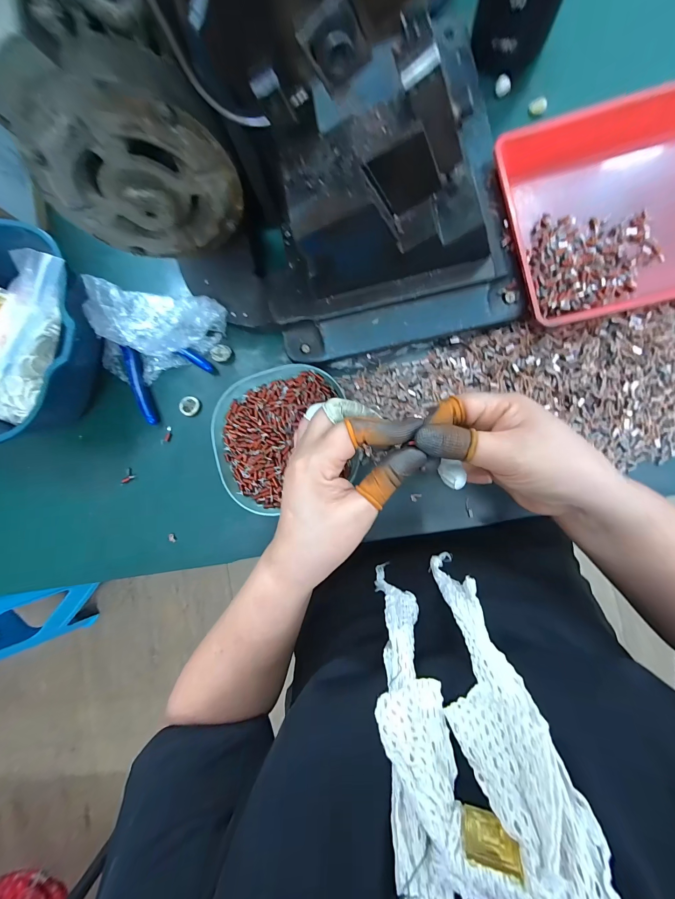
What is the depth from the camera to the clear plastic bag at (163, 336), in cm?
30.9
